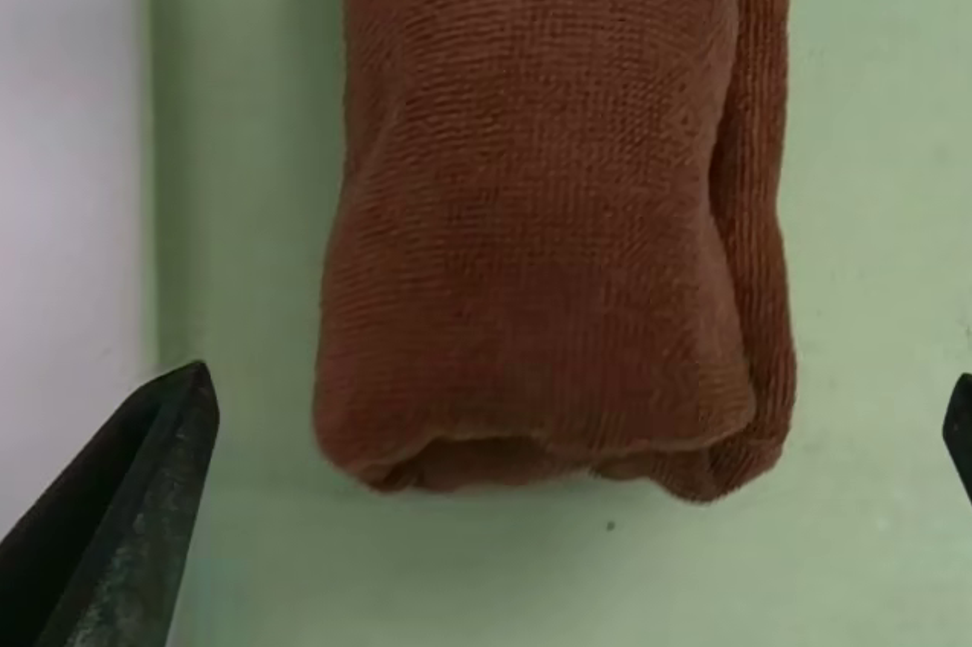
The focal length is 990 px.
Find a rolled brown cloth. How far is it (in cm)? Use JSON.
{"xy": [557, 180], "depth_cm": 13.1}
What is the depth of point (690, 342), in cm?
13.8
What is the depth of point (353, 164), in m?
0.144
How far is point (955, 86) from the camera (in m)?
0.191
